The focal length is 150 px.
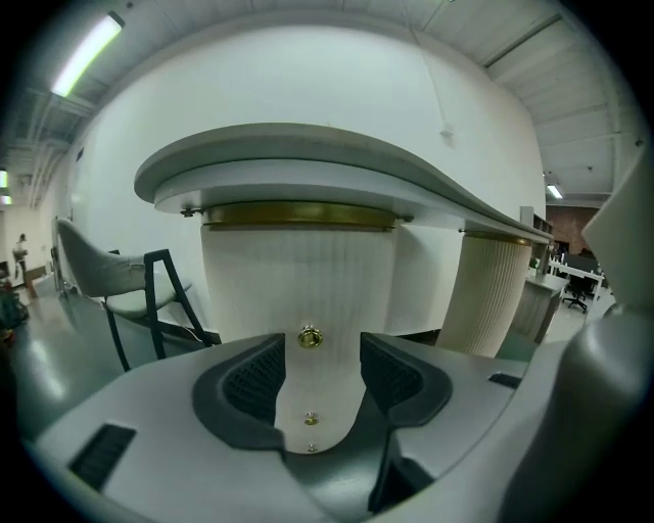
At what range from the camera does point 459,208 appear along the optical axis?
160 millimetres

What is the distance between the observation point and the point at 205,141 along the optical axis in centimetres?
6.1

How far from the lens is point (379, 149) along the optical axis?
82mm

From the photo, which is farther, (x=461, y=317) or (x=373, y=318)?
(x=461, y=317)

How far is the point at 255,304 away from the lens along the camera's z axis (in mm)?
160

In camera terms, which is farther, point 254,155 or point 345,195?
point 345,195

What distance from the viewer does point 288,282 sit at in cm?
15.5

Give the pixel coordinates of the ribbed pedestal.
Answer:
(255,276)

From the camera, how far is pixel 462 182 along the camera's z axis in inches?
28.20

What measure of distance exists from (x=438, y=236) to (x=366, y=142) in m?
0.930

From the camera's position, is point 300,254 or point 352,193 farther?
point 300,254

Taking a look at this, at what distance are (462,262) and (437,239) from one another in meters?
0.287

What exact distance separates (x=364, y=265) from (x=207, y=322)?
1.014 m

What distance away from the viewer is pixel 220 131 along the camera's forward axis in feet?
0.196

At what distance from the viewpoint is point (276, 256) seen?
15.0 cm

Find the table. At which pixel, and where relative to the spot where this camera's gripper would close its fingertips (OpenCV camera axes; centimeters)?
(306, 168), offset (-2.1, -11.2, -1.9)

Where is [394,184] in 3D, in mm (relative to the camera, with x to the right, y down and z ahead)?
(55, -60, 112)

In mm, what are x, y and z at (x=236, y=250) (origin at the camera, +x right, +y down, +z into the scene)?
(-96, -8, 152)

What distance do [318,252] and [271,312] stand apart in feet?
0.273
